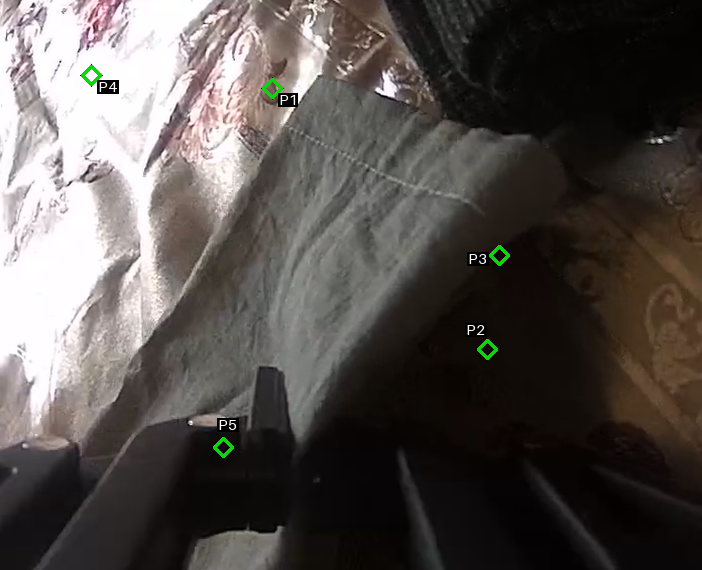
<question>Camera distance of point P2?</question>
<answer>156 millimeters</answer>
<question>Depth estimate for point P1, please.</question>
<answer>273 millimeters</answer>
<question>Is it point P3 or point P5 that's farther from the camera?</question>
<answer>Point P3</answer>
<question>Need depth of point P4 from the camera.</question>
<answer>520 millimeters</answer>
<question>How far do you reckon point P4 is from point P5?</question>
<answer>491 millimeters</answer>
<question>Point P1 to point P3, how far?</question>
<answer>149 millimeters</answer>
